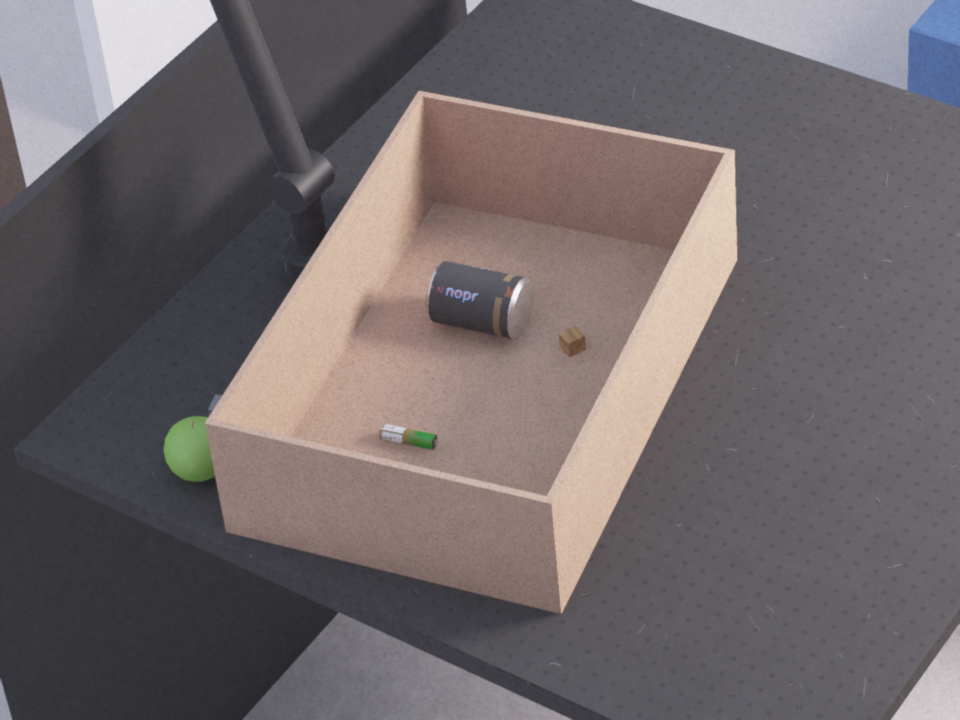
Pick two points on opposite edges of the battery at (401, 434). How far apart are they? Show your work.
True size ≈ 6.8 cm
Endpoints: (379, 430), (436, 442)
Size in the image = √((436 − 379)² + (442 − 430)²) = 58 px
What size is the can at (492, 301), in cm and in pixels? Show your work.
True size ≈ 12.5 cm
Endpoints: (427, 288), (531, 310)
Size in the image = √((531 − 427)² + (310 − 288)²) = 106 px
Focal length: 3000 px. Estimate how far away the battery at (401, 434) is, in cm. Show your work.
Distance from the camera = focal length × true size ÷ size in the image = 3000 × 6.8 ÷ 58 = 351.7 cm
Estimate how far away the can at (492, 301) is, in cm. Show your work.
Distance from the camera = focal length × true size ÷ size in the image = 3000 × 12.5 ÷ 106 = 353.8 cm
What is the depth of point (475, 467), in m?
3.379
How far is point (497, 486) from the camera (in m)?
3.120
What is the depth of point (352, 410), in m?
3.463
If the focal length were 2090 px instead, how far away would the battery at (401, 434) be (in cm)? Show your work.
Distance from the camera = focal length × true size ÷ size in the image = 2090 × 6.8 ÷ 58 = 245.0 cm
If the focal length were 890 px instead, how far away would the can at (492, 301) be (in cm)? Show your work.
Distance from the camera = focal length × true size ÷ size in the image = 890 × 12.5 ÷ 106 = 105.0 cm
